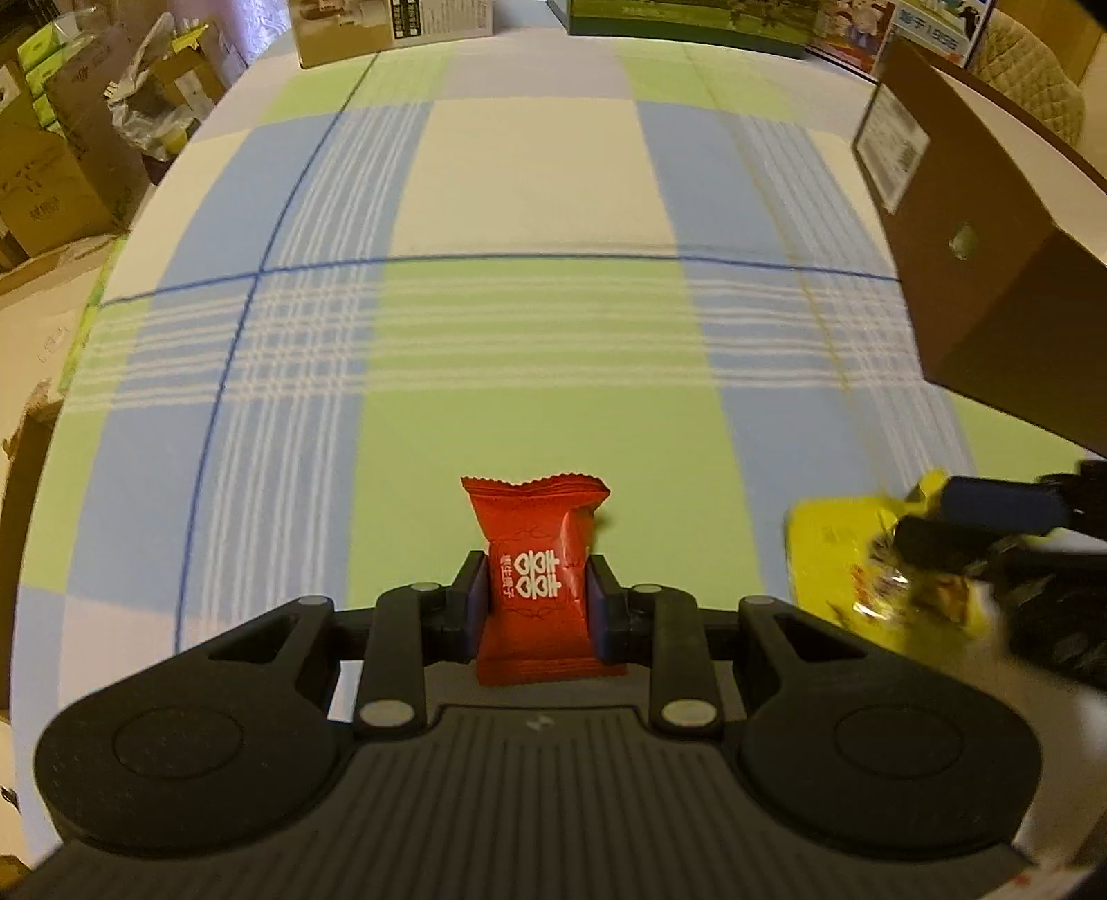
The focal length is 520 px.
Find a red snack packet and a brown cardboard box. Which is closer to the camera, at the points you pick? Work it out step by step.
Red snack packet: pixel (536, 526), depth: about 14.9 cm
Brown cardboard box: pixel (959, 226), depth: about 18.4 cm
Depths: 14.9 < 18.4
Answer: red snack packet
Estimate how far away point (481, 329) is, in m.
0.219
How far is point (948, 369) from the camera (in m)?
0.205
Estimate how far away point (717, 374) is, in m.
0.213
